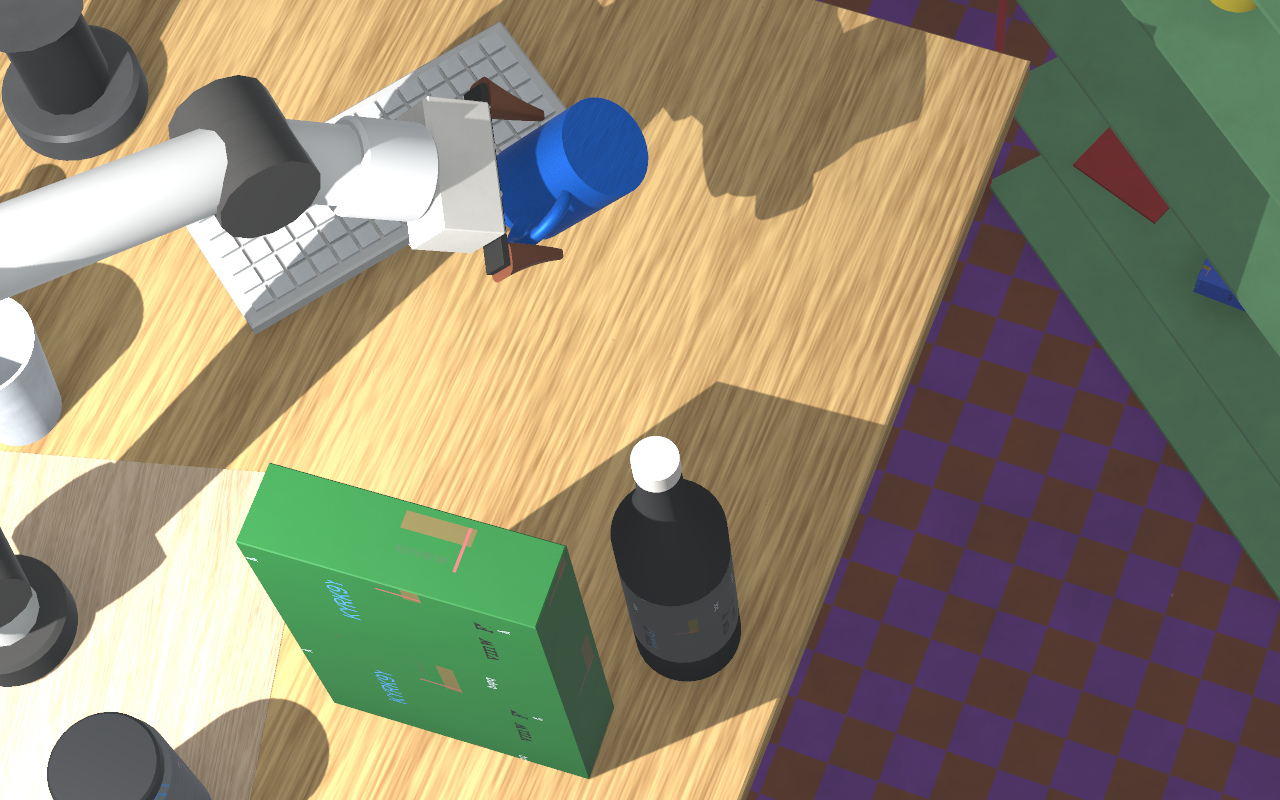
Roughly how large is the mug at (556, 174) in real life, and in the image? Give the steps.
True size ≈ 10.9 cm
Edges: (503, 205), (638, 127)
Size in the image = √((638 - 503)² + (205 - 127)²) = 156 px
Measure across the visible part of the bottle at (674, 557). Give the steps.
True size ≈ 7.3 cm
Edges: (618, 569), (730, 547)
Size in the image = √((730 - 618)² + (569 - 547)²) = 114 px
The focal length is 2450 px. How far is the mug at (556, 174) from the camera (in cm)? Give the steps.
Depth = focal length × true size / size in the image = 2450 × 10.9 / 156 = 171.2 cm
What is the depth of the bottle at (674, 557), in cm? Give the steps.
Depth = focal length × true size / size in the image = 2450 × 7.3 / 114 = 156.9 cm
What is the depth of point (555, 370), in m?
1.84
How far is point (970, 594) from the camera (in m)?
2.45
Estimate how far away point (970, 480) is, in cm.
250.5
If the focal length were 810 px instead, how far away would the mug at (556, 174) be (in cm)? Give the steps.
Depth = focal length × true size / size in the image = 810 × 10.9 / 156 = 56.6 cm
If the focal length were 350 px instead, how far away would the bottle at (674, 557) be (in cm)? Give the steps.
Depth = focal length × true size / size in the image = 350 × 7.3 / 114 = 22.4 cm
